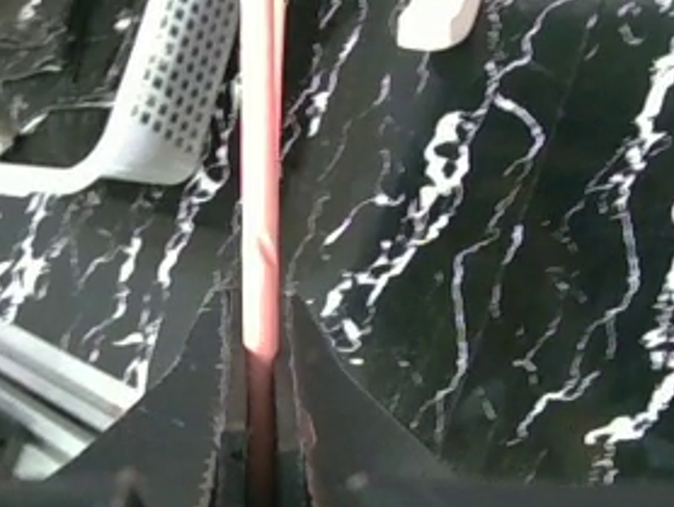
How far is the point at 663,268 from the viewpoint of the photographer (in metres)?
0.42

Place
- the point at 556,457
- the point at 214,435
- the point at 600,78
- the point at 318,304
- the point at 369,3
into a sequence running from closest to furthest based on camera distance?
1. the point at 214,435
2. the point at 556,457
3. the point at 600,78
4. the point at 318,304
5. the point at 369,3

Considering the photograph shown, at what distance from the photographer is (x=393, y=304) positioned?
19.13 inches

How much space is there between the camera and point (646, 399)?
0.41m

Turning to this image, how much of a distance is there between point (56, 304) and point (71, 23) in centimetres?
18.5

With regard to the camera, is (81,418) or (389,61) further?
(81,418)

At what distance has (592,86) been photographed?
1.507 ft

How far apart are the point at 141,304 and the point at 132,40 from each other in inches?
6.35

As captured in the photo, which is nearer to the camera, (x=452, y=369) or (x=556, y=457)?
(x=556, y=457)

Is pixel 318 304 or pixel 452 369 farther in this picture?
pixel 318 304

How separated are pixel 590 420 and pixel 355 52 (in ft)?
0.80

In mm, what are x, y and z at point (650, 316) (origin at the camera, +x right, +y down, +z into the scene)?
(134, 26, 418)

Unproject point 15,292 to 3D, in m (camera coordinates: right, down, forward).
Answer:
(-0.223, 0.027, 0.647)

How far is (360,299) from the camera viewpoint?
497 mm

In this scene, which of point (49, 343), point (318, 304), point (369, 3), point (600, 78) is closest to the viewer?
point (600, 78)

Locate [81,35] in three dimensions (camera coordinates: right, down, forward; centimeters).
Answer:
(-15.5, -13.2, 55.9)

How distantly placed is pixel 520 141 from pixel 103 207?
0.947 feet

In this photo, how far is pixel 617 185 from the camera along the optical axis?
0.44 meters

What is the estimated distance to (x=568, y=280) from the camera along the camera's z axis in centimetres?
44.1

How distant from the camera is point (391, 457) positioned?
0.08 meters

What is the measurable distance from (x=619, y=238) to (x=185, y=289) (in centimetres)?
25.4

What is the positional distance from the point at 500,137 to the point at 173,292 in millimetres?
217

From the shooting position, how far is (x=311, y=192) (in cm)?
53.2
